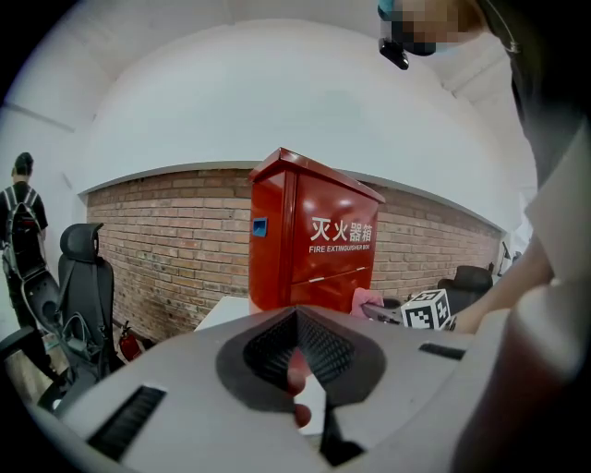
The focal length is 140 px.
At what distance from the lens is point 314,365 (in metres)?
0.077

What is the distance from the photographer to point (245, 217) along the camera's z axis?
0.697 metres

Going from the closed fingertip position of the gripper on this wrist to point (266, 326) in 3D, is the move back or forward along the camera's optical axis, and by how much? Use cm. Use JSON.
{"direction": "back", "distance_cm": 3.2}

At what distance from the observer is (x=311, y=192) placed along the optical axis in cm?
24.0

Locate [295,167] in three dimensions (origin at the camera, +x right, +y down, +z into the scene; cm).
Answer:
(0.2, -11.3, 21.1)

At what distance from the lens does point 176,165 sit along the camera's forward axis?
0.531 metres

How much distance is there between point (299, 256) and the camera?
23.9 cm

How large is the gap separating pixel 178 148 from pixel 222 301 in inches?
32.55

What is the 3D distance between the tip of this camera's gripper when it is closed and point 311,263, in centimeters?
14.7

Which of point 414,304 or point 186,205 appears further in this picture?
point 186,205

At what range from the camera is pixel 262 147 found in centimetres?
53.8

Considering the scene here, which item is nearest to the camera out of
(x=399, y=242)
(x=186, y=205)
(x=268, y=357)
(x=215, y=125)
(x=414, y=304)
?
(x=268, y=357)

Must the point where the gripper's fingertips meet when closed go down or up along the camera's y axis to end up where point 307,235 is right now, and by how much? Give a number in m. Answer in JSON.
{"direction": "up", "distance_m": 0.058}

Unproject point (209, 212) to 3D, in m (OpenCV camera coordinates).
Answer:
(-0.465, -0.134, 0.685)

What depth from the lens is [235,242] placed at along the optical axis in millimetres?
704

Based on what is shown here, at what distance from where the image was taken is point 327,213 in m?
0.264

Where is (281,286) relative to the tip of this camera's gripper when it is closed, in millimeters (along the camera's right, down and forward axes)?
(-31, 29, 115)

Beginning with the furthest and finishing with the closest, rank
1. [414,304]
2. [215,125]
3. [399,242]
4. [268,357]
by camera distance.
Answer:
[399,242]
[215,125]
[414,304]
[268,357]

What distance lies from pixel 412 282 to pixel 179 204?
1.579 m

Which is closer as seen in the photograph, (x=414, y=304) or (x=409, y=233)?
(x=414, y=304)

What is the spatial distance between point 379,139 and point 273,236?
0.748 meters

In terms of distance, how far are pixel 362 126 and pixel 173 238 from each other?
3.977 ft

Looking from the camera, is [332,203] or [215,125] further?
[215,125]

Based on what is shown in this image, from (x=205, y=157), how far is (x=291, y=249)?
0.637m

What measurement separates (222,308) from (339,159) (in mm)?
884

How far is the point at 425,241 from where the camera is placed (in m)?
0.766

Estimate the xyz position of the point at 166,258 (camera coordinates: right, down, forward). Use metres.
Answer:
(-0.801, 0.129, 0.689)
